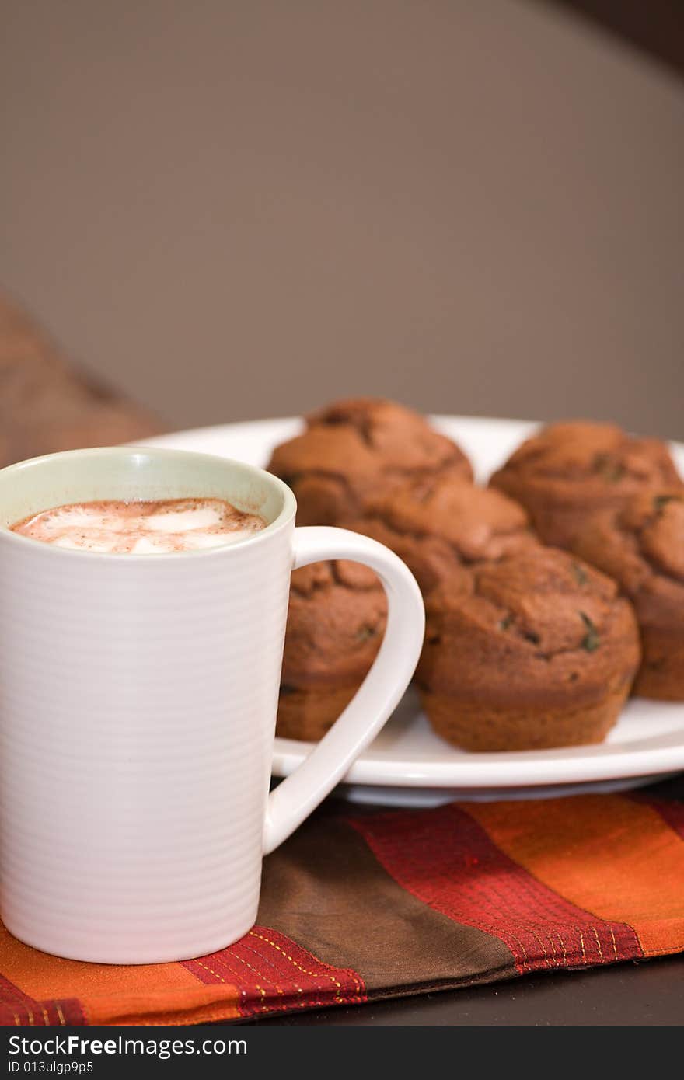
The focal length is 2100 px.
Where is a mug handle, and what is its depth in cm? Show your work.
Position in the image: (371, 688)
Opposite edges: (267, 853), (387, 548)
Apparent size = √((387 - 267)² + (853 - 548)²) = 328 px
Real size ≈ 9.2 cm
Depth = focal length · real size / apparent size = 2100 · 9.2 / 328 = 58.9 cm
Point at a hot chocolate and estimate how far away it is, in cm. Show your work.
Position in the image: (141, 526)
Opposite edges: (11, 526), (263, 524)
Apparent size = √((263 - 11)² + (526 - 524)²) = 252 px
Real size ≈ 6.9 cm
Depth = focal length · real size / apparent size = 2100 · 6.9 / 252 = 57.5 cm
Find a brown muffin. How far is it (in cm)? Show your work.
Position in the image: (528, 655)
Opposite edges: (421, 689), (636, 620)
Apparent size = √((636 - 421)² + (689 - 620)²) = 226 px
Real size ≈ 7.1 cm
Depth = focal length · real size / apparent size = 2100 · 7.1 / 226 = 66.0 cm
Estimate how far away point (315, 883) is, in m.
0.613
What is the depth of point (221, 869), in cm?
56.4
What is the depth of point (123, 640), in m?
0.528
